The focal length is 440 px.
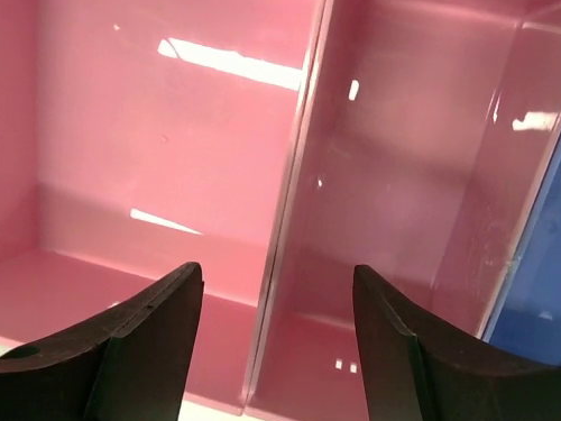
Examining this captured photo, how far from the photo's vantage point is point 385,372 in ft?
0.308

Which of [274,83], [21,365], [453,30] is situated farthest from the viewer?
[274,83]

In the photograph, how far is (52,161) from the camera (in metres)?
0.235

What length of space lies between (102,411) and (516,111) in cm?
15.6

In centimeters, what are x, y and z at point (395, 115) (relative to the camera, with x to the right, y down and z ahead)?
(5.1, -4.2, 19.4)

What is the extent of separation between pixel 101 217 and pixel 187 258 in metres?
0.052

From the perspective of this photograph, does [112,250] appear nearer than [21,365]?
No

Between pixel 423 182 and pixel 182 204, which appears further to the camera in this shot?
pixel 182 204

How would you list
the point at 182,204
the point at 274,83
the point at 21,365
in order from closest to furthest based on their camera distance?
the point at 21,365, the point at 274,83, the point at 182,204

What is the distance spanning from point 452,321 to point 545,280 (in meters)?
0.065

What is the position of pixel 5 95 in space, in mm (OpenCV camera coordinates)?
(-127, -53, 206)

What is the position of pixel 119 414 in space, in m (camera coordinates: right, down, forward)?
(-0.030, 0.038, 0.081)

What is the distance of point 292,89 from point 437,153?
7.1cm

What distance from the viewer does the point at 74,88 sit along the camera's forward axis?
0.221 meters

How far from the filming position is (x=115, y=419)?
0.079 m

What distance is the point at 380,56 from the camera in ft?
0.619

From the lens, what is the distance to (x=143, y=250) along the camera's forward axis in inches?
9.47

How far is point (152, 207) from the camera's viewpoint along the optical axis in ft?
0.761

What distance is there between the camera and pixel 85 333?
8.6 centimetres

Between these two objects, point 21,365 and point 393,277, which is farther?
point 393,277

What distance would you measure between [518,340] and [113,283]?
0.208m

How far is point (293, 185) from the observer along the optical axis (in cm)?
14.0

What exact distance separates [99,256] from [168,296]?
15.4 centimetres
